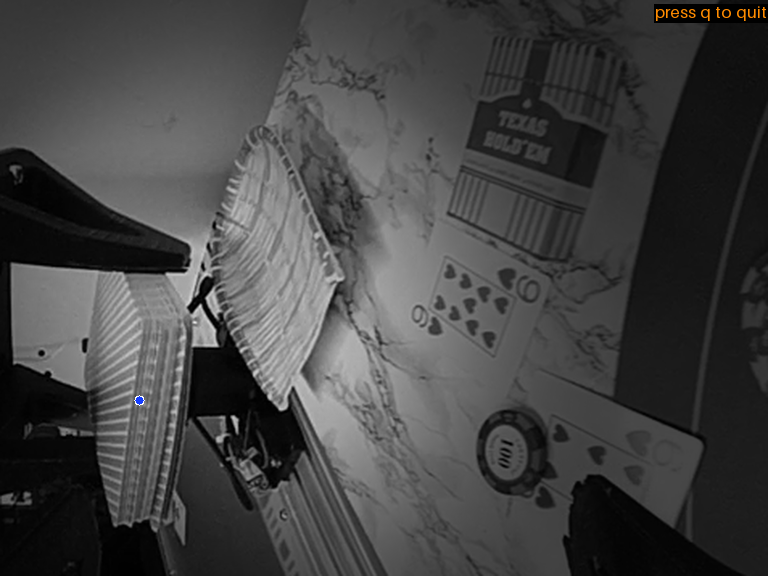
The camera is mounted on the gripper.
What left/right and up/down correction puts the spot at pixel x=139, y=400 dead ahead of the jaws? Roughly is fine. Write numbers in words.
Left by four centimetres, up by zero centimetres
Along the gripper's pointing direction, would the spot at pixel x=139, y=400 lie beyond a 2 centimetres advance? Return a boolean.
True
